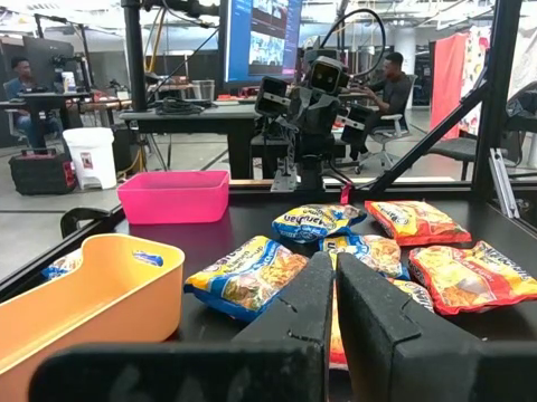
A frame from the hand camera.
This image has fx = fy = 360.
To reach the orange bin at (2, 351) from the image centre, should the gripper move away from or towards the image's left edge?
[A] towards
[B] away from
A
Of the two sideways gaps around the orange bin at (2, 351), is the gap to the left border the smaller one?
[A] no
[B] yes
B
